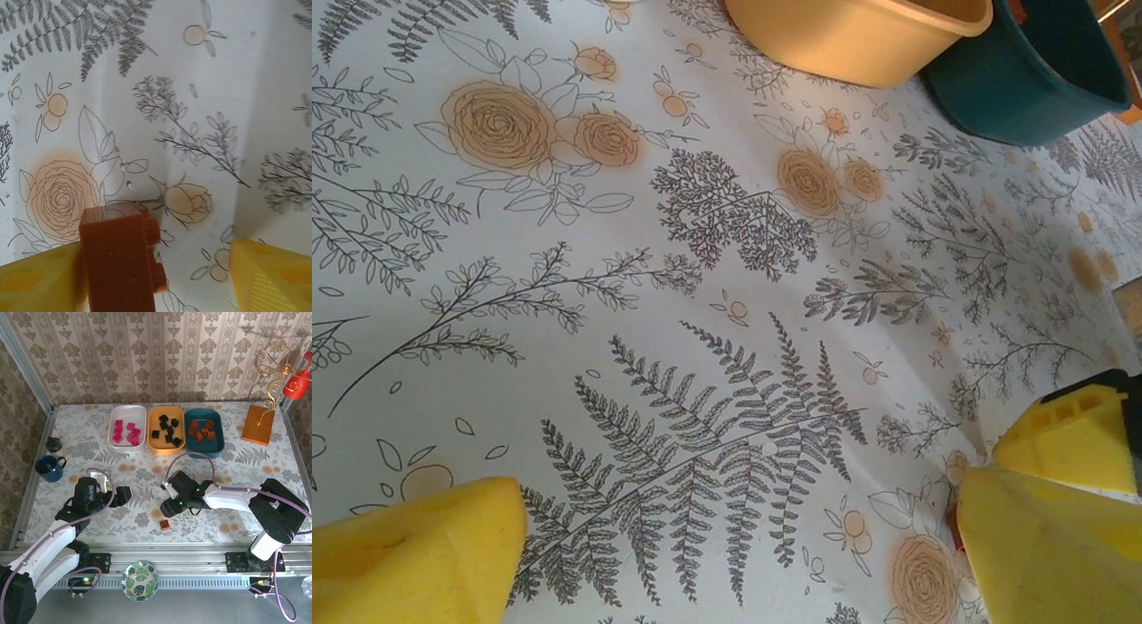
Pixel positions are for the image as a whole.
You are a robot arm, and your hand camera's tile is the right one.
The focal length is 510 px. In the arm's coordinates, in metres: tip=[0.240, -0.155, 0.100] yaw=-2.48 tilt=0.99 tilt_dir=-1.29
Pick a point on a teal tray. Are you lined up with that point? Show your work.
Teal tray: at (1025, 86)
Going straight down, the gripper lands at: (610, 520)
Gap right in the image: about 0.218 m
Gap up in the image: about 0.246 m
Image right, in the arm's axes = (cos(yaw), sin(yaw)) = (cos(-2.48), sin(-2.48)) = (-0.789, -0.614)
Image up, in the arm's axes = (-sin(yaw), cos(yaw)) = (0.614, -0.789)
Move = gap right * image right + gap up * image up = 0.218 * (-0.789, -0.614) + 0.246 * (0.614, -0.789) = (-0.021, -0.328) m
Goal = tip + move = (0.240, -0.155) + (-0.021, -0.328) = (0.219, -0.483) m
Distance to move = sqrt((-0.021)^2 + (-0.328)^2) = 0.329 m
Lined up (within 0.02 m)? 0.329 >= 0.02, so no
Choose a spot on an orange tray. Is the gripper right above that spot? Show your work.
Orange tray: at (858, 41)
Going straight down, the gripper lands at: (610, 520)
Gap right in the image: about 0.097 m
Gap up in the image: about 0.231 m
Image right, in the arm's axes = (cos(yaw), sin(yaw)) = (cos(-2.48), sin(-2.48)) = (-0.789, -0.614)
Image up, in the arm's axes = (-sin(yaw), cos(yaw)) = (0.614, -0.789)
Move = gap right * image right + gap up * image up = 0.097 * (-0.789, -0.614) + 0.231 * (0.614, -0.789) = (0.065, -0.242) m
Goal = tip + move = (0.240, -0.155) + (0.065, -0.242) = (0.305, -0.397) m
Distance to move = sqrt(0.065^2 + (-0.242)^2) = 0.251 m
Lined up (within 0.02 m)? 0.251 >= 0.02, so no
